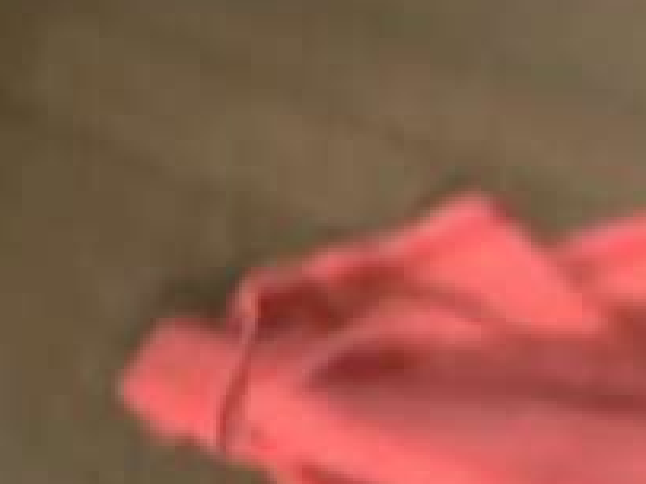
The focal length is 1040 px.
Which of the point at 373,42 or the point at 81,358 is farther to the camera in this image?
the point at 373,42

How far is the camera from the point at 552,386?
31.7 cm

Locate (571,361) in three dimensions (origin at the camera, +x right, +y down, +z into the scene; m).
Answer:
(0.072, 0.036, 0.322)

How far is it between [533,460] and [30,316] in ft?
0.594

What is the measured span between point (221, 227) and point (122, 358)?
0.186ft

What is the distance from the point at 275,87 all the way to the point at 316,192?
45mm

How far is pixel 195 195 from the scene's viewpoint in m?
0.366

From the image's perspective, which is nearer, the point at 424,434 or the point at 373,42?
the point at 424,434

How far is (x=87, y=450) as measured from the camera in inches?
13.28

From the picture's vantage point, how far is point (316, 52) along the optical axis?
380 millimetres

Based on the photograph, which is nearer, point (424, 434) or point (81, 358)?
point (424, 434)

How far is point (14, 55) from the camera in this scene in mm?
402

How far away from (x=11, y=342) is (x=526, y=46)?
206 millimetres

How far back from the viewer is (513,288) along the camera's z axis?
32.8 centimetres

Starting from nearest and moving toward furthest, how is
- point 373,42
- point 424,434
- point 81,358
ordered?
point 424,434
point 81,358
point 373,42

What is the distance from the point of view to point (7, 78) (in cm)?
39.8

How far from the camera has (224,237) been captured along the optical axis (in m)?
0.359

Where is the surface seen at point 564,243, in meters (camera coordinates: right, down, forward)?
(0.074, 0.001, 0.340)

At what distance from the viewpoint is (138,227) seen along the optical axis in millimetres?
365

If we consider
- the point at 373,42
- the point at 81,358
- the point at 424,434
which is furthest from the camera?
the point at 373,42

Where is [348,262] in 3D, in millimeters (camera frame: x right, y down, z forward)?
(7, 7, 344)

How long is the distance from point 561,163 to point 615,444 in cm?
10.9
